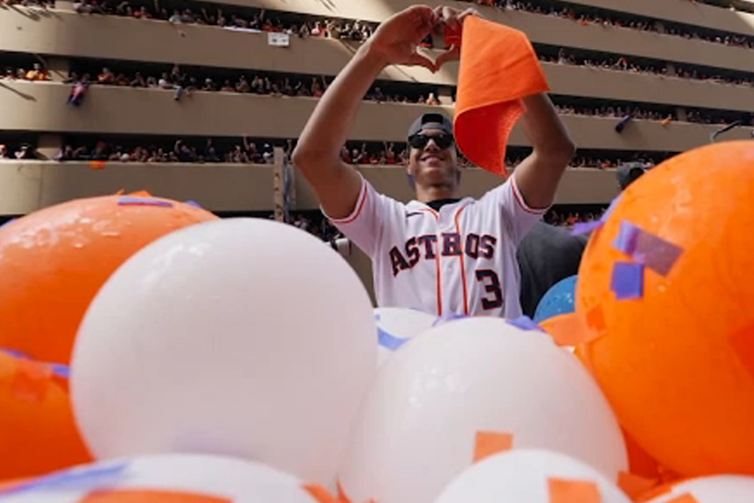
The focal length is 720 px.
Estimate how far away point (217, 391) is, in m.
0.662
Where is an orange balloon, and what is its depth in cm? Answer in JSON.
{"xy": [753, 312], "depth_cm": 64.4}
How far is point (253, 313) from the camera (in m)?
0.688
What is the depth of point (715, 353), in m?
0.650
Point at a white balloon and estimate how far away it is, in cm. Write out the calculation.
Position in the image: (226, 349)
Opposite edges: (71, 365), (372, 336)
Size in pixels = sqrt((372 - 71)^2 + (365 - 336)^2) = 302 px
True size: about 28.9 cm
Distance from the camera = focal length * true size / size in pixels = 720 * 28.9 / 302 = 68.9 cm
